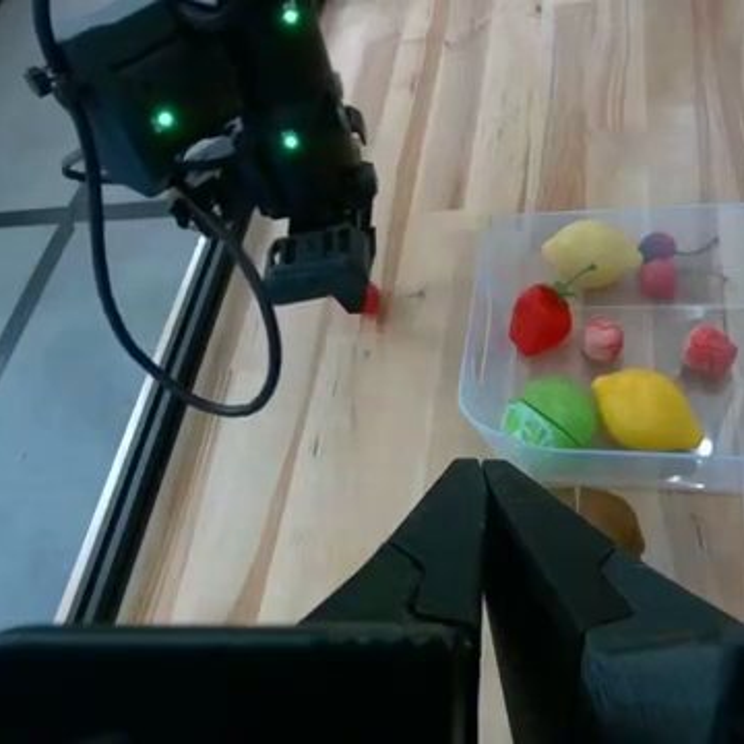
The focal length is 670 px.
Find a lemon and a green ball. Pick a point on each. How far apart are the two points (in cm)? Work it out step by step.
Lemon: pixel (645, 406), depth ≈ 35.7 cm
Green ball: pixel (546, 414), depth ≈ 37.2 cm
Offset across the image ≈ 5.1 cm
Depth offset = 37.2 - 35.7 = 1.5 cm
Distance = √(offset across the image² + depth offset²) = √(5.1² + 1.5²) = 5.3 cm
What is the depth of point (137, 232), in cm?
187.9
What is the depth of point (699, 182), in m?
0.46
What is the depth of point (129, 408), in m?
1.57
